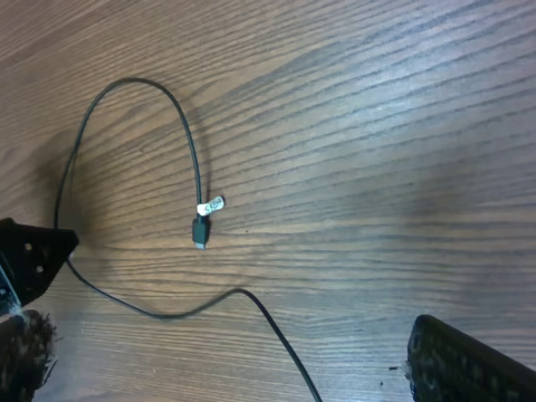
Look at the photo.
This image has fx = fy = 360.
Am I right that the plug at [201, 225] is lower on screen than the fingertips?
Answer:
no
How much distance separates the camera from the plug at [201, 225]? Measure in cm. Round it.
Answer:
30
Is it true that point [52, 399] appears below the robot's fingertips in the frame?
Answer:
yes
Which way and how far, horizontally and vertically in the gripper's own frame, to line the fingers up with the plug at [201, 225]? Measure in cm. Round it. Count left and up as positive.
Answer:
[3, -7]
